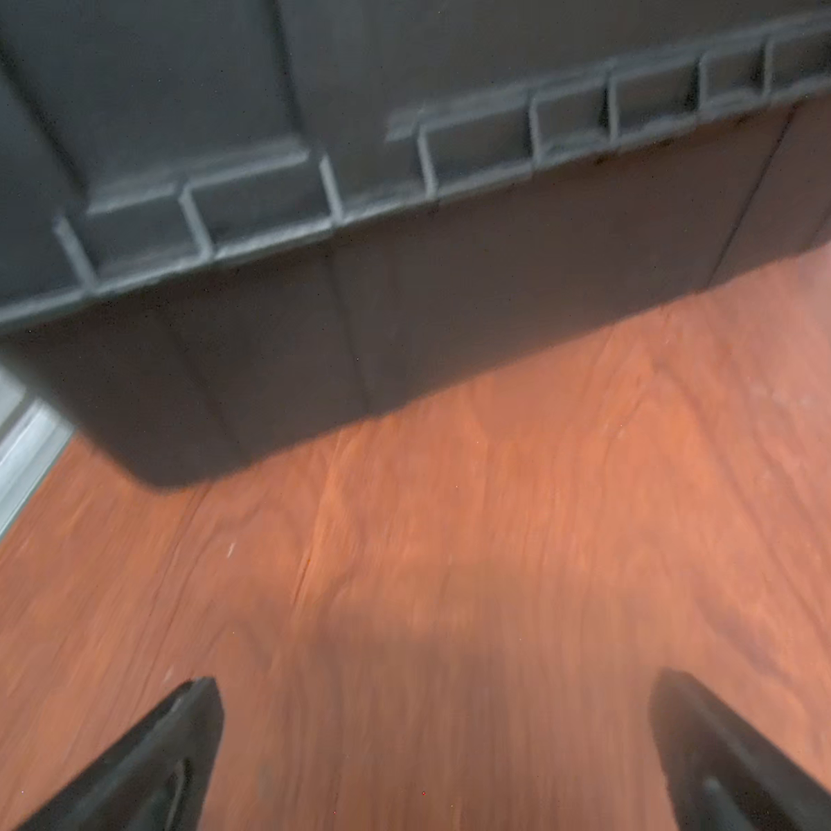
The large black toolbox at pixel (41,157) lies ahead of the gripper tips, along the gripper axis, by 0.041 m.
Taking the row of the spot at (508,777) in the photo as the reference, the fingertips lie above it.
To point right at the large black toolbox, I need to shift 0.079 m to the left and 0.091 m up.
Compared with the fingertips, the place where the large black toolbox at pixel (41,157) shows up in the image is higher.
